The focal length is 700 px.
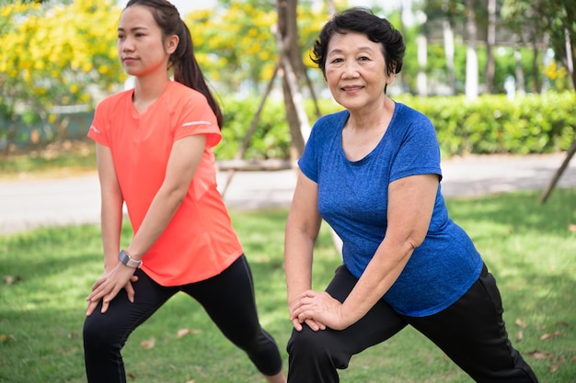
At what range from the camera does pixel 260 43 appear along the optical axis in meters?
20.4

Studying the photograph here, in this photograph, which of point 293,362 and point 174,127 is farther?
point 174,127

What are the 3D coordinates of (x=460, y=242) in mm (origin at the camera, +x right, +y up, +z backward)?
(599, -179, -2445)

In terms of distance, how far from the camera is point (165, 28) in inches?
114

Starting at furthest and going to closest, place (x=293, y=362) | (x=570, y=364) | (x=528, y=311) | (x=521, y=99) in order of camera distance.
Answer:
(x=521, y=99), (x=528, y=311), (x=570, y=364), (x=293, y=362)

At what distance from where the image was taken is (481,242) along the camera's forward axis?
6539mm

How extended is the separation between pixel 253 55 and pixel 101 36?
807cm

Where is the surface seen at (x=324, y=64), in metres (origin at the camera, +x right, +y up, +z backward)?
(0.13, 0.46, -2.57)

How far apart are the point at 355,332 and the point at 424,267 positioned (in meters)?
0.32

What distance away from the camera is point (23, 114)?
54.8 feet

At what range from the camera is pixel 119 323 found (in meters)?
2.63

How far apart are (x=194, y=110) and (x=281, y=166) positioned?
12.6 ft

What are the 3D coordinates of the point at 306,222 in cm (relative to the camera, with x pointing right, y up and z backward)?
(7, -12, -261)

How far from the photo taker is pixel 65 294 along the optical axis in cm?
558

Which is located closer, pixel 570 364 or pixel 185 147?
pixel 185 147

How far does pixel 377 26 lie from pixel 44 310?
378 cm

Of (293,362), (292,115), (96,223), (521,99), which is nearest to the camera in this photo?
(293,362)

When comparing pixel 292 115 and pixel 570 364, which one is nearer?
pixel 570 364

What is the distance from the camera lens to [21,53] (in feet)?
41.6

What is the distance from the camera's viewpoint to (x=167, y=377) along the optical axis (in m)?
4.00

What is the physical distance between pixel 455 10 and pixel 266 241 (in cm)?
760

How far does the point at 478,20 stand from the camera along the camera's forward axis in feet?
37.9

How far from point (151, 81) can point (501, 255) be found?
4.14 meters
